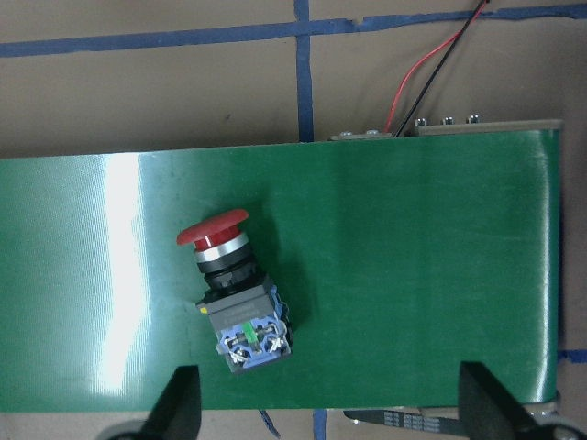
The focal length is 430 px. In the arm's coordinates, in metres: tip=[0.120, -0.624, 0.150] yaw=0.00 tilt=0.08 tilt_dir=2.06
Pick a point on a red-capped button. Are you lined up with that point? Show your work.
Red-capped button: pixel (218, 229)
Where the gripper would land: (323, 319)
Offset right in the image ≈ -0.053 m
Offset up in the image ≈ 0.053 m
Image right, in the arm's axes = (cos(yaw), sin(yaw)) = (cos(0.00), sin(0.00)) = (1.000, 0.000)
Image up, in the arm's axes = (-sin(yaw), cos(yaw)) = (0.000, 1.000)
Move = offset right × image right + offset up × image up = -0.053 × (1.000, 0.000) + 0.053 × (0.000, 1.000) = (-0.053, 0.053) m
Target = tip + move = (0.120, -0.624) + (-0.053, 0.053) = (0.067, -0.571) m
Distance to move = √((-0.053)² + 0.053²) = 0.075 m
Lined up (within 0.02 m)? 0.075 ≥ 0.02, so no
